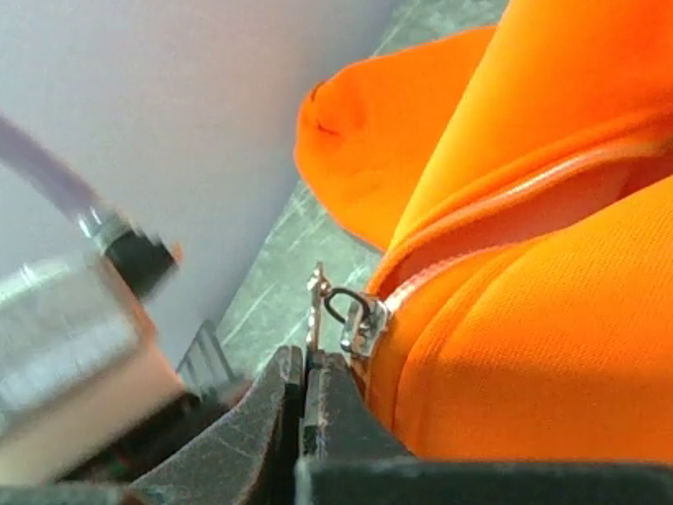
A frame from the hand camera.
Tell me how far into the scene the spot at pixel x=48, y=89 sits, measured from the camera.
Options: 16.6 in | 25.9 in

25.9 in

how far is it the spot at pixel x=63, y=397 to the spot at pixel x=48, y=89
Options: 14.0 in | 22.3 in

22.3 in

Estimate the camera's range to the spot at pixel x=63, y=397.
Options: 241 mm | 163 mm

163 mm

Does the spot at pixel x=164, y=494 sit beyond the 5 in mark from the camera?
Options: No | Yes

No

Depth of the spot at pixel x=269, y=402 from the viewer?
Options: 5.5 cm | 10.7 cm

10.7 cm

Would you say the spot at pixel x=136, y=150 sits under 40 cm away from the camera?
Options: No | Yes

No

